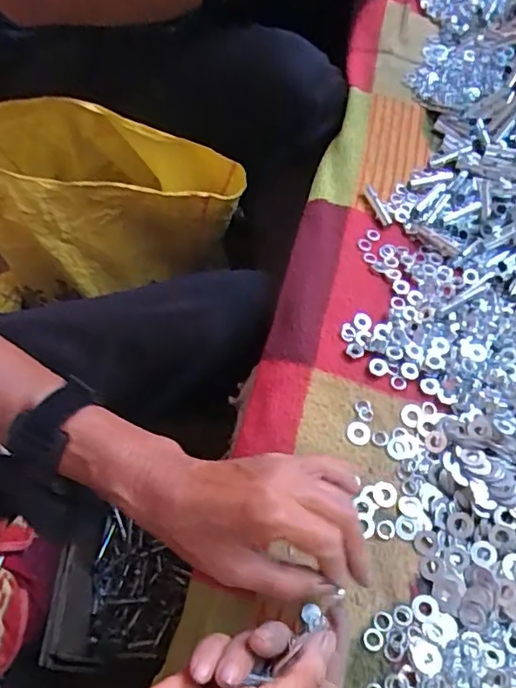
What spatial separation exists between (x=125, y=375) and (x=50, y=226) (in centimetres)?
19.5

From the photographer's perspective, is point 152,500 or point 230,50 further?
point 230,50

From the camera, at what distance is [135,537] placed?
0.736 metres

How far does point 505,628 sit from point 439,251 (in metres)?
0.303

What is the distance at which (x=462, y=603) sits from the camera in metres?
0.359

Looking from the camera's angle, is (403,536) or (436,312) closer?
(403,536)

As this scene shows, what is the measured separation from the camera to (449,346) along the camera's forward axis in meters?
0.452

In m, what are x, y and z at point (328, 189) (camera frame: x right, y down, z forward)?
(0.066, -0.145, 0.541)

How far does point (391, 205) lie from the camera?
1.764 ft

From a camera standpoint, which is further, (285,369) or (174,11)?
(174,11)

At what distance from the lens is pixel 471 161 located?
56.8cm

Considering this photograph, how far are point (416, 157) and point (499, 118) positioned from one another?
10.0 centimetres

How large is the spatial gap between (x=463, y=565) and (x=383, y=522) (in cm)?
5.6

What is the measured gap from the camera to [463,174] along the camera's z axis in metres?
0.560

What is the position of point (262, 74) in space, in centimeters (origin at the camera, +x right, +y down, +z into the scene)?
(0.5, -27.0, 58.2)

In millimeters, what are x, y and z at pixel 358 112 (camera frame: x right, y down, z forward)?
(104, -239, 598)

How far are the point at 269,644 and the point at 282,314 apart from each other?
25.1cm

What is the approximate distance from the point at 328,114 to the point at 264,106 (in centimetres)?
6.8

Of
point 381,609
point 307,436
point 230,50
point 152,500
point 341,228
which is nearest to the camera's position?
point 152,500

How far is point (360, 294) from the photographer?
478 mm

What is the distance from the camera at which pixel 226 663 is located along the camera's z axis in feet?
0.976

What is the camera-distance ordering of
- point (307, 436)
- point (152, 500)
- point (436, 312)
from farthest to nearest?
point (436, 312) → point (307, 436) → point (152, 500)

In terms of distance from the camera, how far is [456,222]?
0.521m
